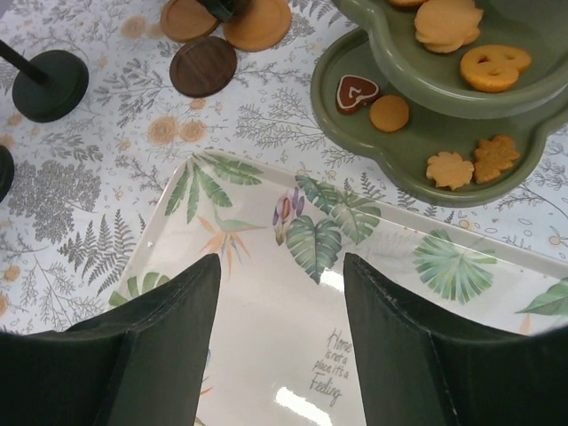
Prompt: Looking at this photo, which direction (right or left) should the gripper shift to avoid the dark brown coaster at (204,66)?
Response: Right

Prompt: In this photo, is the green mug on the right or the left side of the gripper?
Response: Left

Prompt: so is the leaf-print tray at (280,228) more than 100 mm from the fingertips in a straight line or what?
Response: Yes

Prompt: To be placed on the dark brown coaster at (204,66), does the leaf-print tray at (280,228) have to go down or up in the frame?
Response: Up

Prompt: To bring the green mug over to the leaf-print tray at (280,228), does the robot need to move it down or up in the image?
Response: Down

